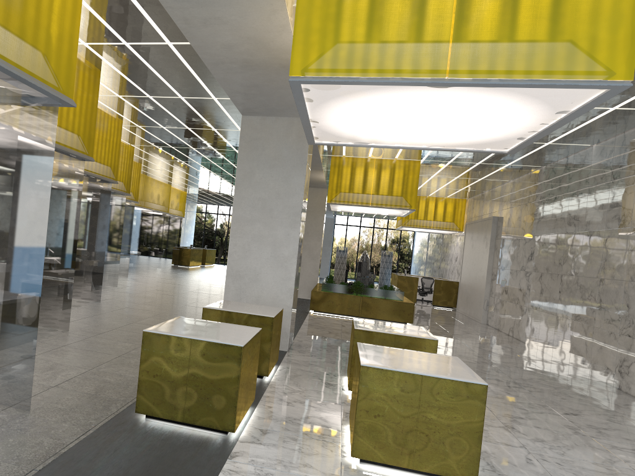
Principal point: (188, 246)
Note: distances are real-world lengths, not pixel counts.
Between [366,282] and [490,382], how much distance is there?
10576 millimetres

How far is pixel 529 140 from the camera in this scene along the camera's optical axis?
7087mm

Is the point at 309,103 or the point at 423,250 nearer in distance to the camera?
the point at 309,103

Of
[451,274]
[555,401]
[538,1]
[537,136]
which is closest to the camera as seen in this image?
[538,1]

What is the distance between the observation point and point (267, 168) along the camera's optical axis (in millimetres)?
12303

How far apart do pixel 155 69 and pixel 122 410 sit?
293 inches

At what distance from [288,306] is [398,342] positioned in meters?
3.71

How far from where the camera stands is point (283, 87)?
9.97 metres

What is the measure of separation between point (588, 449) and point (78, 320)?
10.4 meters

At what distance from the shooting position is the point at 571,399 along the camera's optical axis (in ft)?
33.6

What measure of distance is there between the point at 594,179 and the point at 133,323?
12644mm

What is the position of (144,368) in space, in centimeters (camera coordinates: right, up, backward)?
(-57, -154, -664)

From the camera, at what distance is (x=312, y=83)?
5.62 meters

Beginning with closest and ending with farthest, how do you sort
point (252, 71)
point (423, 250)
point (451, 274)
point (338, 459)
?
1. point (338, 459)
2. point (252, 71)
3. point (451, 274)
4. point (423, 250)

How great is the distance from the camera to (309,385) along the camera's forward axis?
30.5ft

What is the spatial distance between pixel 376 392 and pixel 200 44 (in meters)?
5.61

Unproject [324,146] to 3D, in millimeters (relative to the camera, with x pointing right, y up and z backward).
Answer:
(4582, 3366, -17900)

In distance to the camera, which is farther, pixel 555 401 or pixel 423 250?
pixel 423 250

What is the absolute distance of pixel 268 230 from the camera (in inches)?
483

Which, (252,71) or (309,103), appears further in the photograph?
(252,71)

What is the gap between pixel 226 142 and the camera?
18.9 m

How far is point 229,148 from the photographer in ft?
66.0

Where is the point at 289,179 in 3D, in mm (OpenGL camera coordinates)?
(2313, 1532, -12165)
